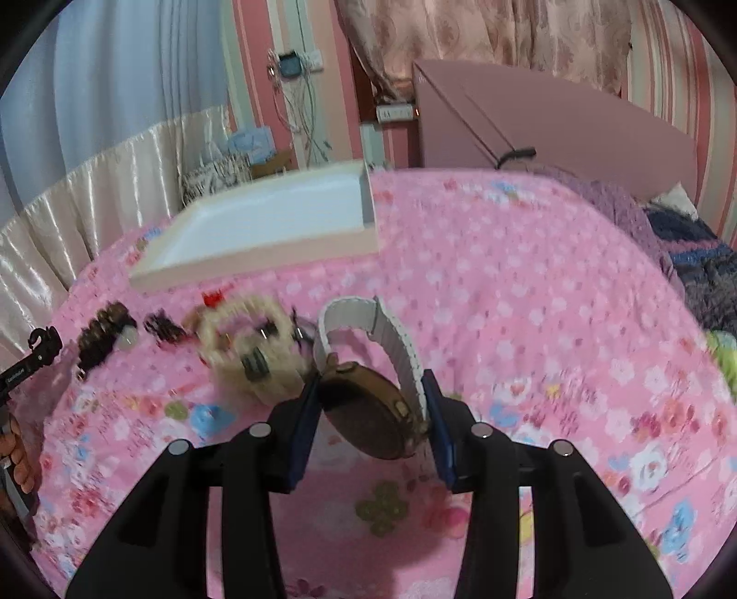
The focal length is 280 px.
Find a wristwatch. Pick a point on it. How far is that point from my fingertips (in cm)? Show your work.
Where the fingertips would meet: pixel (370, 381), depth: about 12.9 cm
Wristwatch: pixel (382, 419), depth: about 9.3 cm
Forward = object depth - fingertip depth = 9.3 - 12.9 = -3.6 cm
Right of the fingertips: about 0.4 cm
Down from the fingertips: about 0.4 cm
Straight-line distance = sqrt(forward^2 + right^2 + down^2) = sqrt((-3.6)^2 + 0.4^2 + 0.4^2) = 3.6 cm
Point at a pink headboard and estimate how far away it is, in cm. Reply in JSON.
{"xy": [584, 132], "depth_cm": 77.2}
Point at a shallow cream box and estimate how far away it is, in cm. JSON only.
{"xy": [298, 217], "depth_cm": 37.9}
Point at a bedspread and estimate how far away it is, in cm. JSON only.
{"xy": [538, 314], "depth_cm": 20.6}
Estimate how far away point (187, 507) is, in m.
0.044
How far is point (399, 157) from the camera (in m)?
1.080
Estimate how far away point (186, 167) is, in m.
0.707
